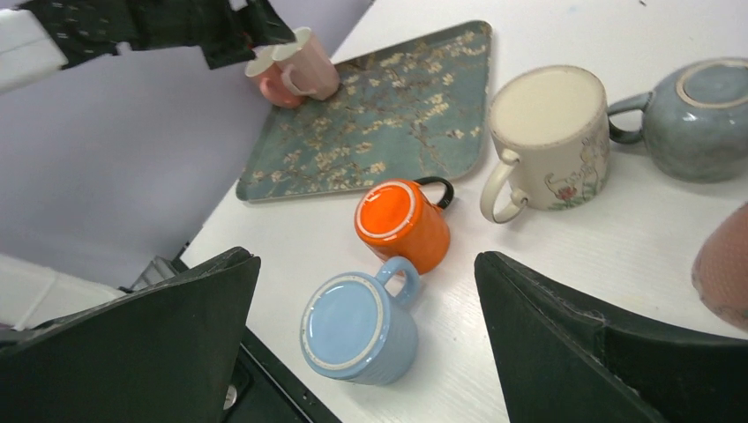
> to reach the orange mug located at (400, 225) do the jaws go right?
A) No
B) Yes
B
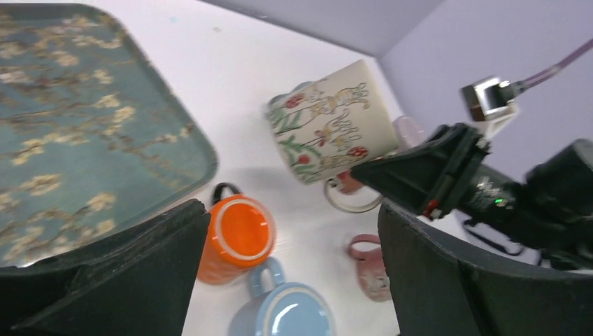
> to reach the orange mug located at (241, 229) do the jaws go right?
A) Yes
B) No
B
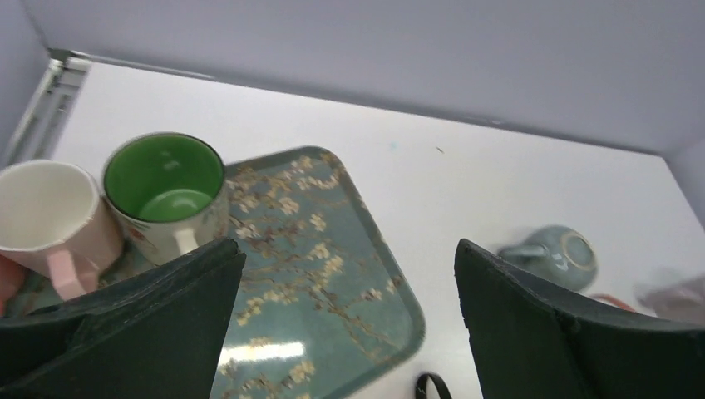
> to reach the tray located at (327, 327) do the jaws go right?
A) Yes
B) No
B
